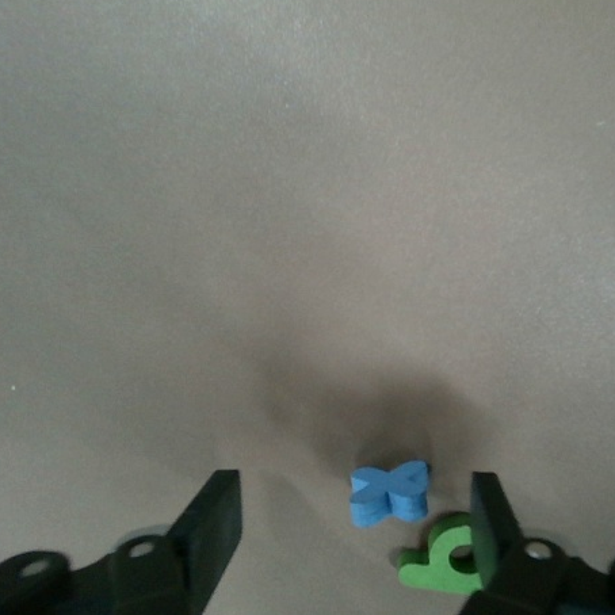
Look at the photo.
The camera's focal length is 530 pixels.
The green lowercase letter near (440, 561) is the target. How far do I shift sideways and vertically to align, in centimeters? Roughly is fine. Answer: right by 3 cm, down by 1 cm
